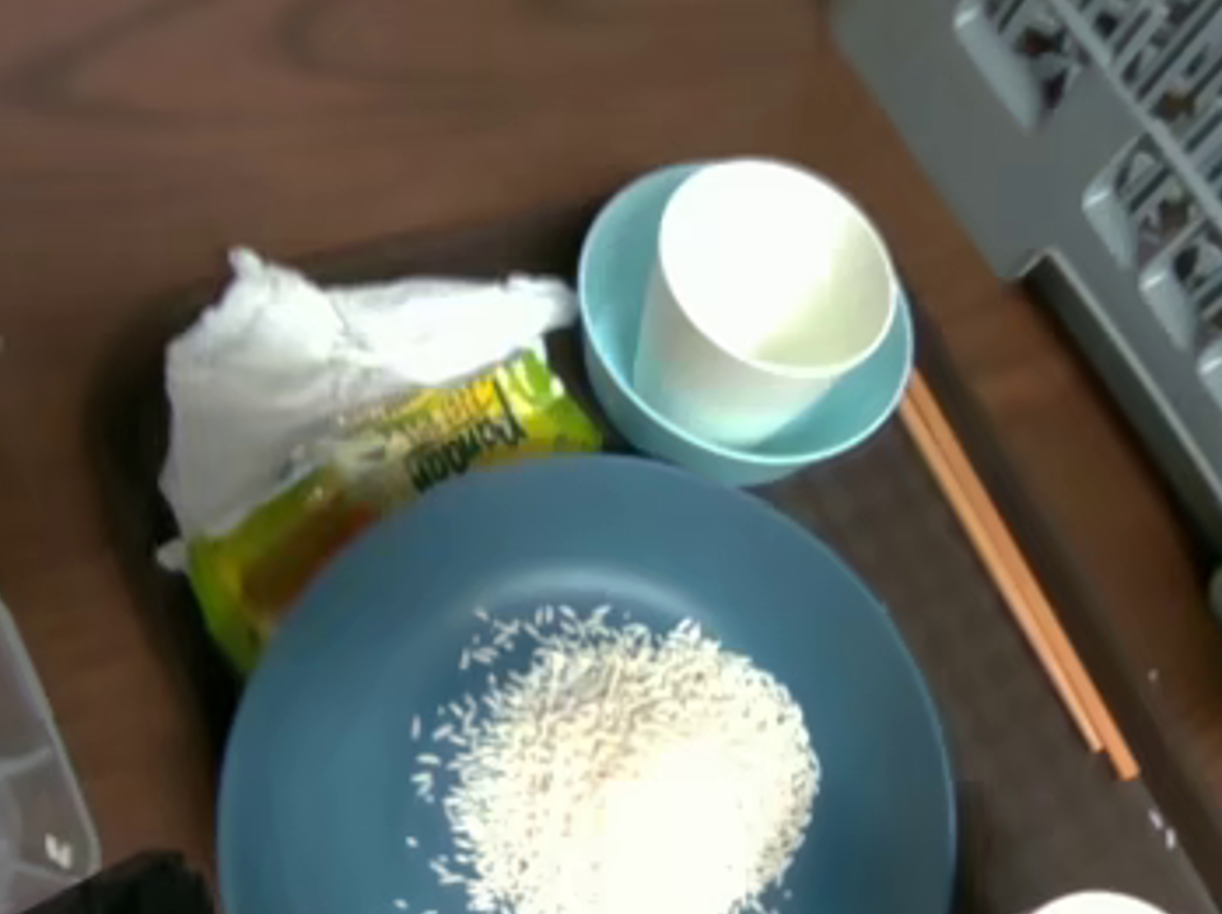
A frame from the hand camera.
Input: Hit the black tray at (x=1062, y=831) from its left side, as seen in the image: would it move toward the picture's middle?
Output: No
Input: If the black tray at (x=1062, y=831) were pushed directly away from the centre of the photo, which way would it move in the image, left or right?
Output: Right
